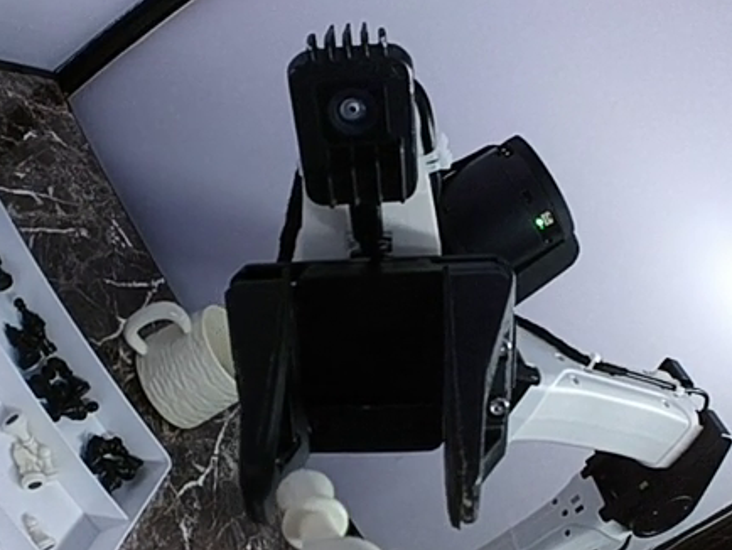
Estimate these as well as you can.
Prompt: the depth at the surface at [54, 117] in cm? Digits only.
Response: 58.9

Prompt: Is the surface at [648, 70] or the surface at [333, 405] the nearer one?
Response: surface at [333, 405]

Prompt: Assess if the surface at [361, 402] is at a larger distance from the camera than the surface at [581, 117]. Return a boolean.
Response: false

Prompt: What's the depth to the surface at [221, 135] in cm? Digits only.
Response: 70.2

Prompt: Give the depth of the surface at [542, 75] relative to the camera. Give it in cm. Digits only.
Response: 65.0

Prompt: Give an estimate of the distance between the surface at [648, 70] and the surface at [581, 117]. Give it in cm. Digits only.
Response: 11.3

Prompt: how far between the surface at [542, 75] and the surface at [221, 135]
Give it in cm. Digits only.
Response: 40.3

